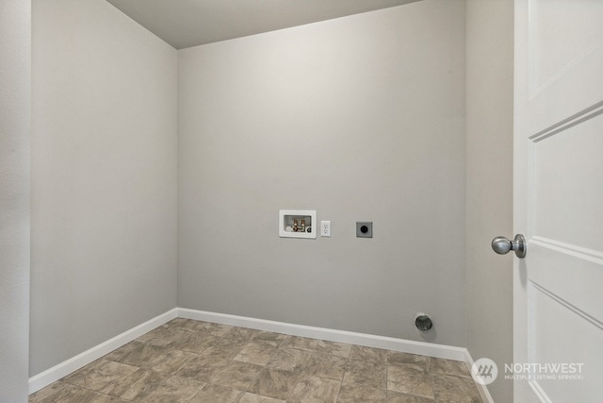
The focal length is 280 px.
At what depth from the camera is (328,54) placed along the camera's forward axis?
2.12m

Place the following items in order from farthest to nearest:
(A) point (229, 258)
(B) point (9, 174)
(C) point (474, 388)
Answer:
(A) point (229, 258), (C) point (474, 388), (B) point (9, 174)

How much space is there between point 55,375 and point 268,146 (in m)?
1.98

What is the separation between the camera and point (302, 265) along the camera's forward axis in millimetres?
2197

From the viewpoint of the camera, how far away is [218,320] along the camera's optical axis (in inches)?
94.5

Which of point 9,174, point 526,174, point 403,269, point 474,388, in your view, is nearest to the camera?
point 526,174

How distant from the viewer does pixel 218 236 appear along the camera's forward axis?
242cm

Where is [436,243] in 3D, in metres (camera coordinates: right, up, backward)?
(0.93, -0.29, -1.90)

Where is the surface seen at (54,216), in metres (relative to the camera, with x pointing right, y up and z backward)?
(-1.45, -0.09, -1.62)

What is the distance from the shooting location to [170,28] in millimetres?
2227

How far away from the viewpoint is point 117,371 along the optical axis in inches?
67.6

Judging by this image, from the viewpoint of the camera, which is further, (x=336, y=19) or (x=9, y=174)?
(x=336, y=19)

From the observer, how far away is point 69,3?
5.53 ft

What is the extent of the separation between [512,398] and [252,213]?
74.1 inches

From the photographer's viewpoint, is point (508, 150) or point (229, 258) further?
point (229, 258)

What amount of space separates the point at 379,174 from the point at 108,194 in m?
1.92

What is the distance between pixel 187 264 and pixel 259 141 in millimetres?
1292

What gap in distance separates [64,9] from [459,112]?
2.55m

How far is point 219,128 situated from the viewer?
95.0 inches

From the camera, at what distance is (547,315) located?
0.66m

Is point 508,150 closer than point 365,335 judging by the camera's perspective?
Yes

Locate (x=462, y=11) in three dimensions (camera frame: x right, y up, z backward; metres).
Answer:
(1.06, 1.25, -1.83)

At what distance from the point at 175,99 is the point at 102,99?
2.34 feet
